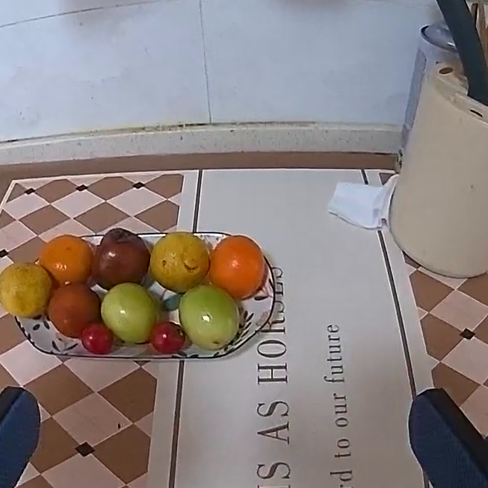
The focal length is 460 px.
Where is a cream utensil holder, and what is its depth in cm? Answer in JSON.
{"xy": [472, 159], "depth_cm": 37.9}
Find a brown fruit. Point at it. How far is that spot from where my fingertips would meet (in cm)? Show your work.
Where the fingertips would meet: pixel (225, 388), depth ≈ 12.9 cm
Brown fruit: pixel (74, 308), depth ≈ 42.5 cm
Ahead = object depth - fingertip depth = 42.5 - 12.9 = 29.6 cm
Right of the fingertips ≈ -14.2 cm
Down from the fingertips ≈ 0.9 cm
Distance = sqrt(ahead^2 + right^2 + down^2) = sqrt(29.6^2 + (-14.2)^2 + 0.9^2) = 32.8 cm
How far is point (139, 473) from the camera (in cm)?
37.3
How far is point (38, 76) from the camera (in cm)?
56.4
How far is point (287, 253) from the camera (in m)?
0.527
